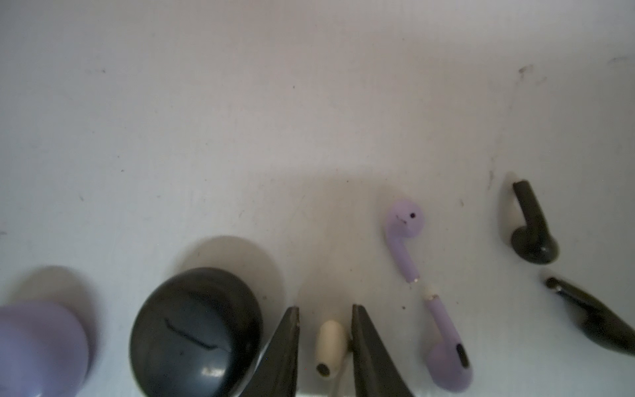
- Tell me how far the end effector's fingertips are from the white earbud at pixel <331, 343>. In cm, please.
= 0.9
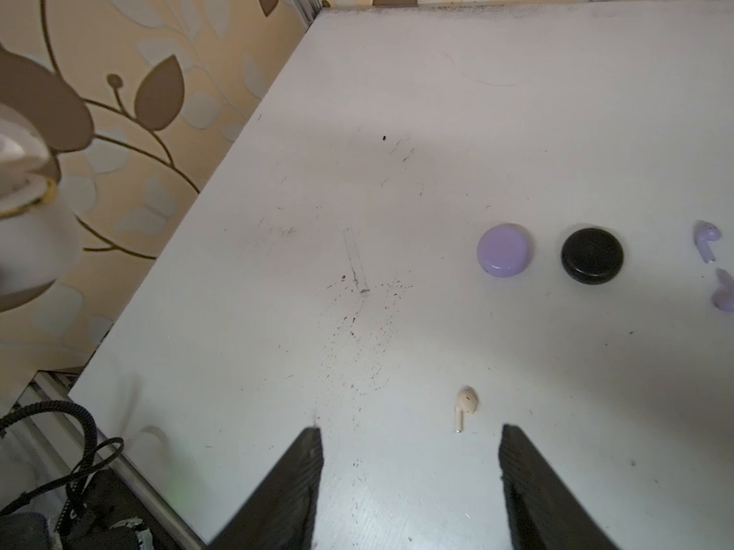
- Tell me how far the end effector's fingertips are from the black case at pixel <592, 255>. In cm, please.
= 25.3
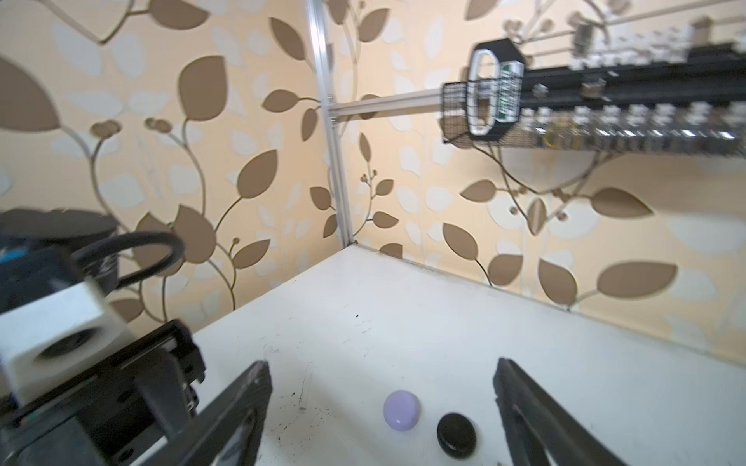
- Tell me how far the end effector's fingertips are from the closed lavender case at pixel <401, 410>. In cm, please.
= 33.3
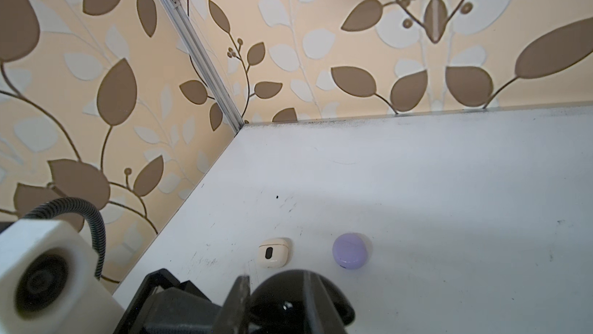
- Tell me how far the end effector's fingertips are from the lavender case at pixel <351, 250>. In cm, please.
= 29.6
